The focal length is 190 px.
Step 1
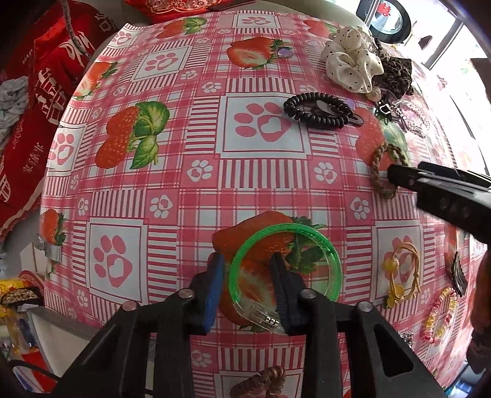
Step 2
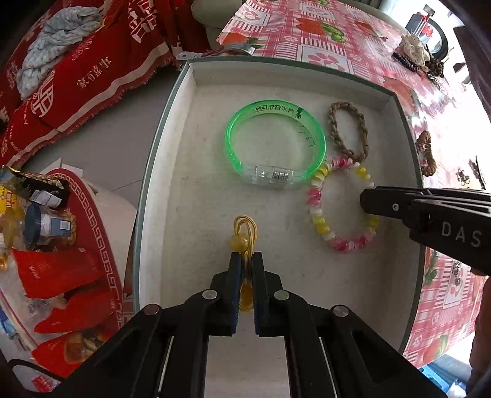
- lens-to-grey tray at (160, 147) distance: 0.118 m
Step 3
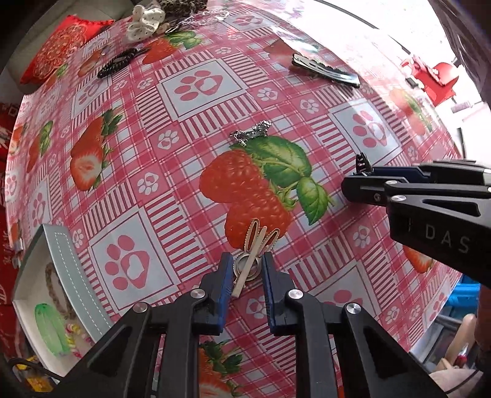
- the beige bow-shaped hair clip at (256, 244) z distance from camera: 0.130 m
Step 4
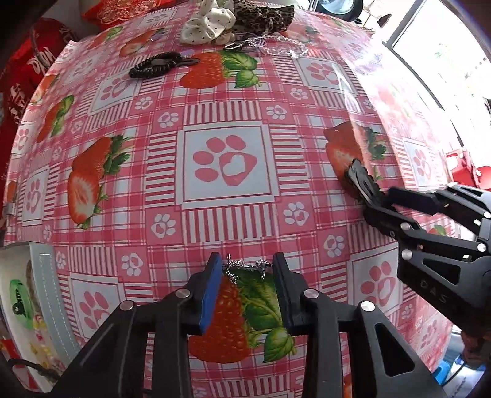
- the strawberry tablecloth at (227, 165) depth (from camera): 0.141 m
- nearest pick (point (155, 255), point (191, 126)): Point (155, 255)
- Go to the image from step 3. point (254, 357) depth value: 0.117 m
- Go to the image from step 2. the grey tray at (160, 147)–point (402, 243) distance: 0.209 m
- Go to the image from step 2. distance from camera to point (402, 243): 0.120 m
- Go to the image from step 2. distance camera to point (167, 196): 0.136 m
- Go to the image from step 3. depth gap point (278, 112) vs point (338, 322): 0.088 m
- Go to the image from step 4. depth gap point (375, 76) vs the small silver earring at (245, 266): 0.063 m
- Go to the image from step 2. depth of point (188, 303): 0.067 m
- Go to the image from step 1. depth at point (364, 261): 0.126 m
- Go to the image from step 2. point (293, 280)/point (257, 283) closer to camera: Point (257, 283)
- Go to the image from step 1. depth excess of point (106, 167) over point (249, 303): 0.021 m
